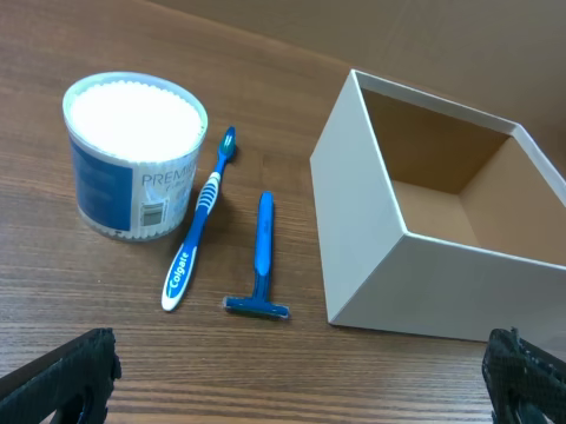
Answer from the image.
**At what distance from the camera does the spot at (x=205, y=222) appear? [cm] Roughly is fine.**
28 centimetres

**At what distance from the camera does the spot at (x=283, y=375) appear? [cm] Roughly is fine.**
23 centimetres

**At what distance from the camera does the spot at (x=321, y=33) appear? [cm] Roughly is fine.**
57 centimetres

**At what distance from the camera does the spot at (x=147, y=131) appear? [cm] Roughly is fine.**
22 centimetres

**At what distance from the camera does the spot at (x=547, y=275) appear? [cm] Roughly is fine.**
23 centimetres

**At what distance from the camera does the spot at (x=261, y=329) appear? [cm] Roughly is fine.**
25 centimetres

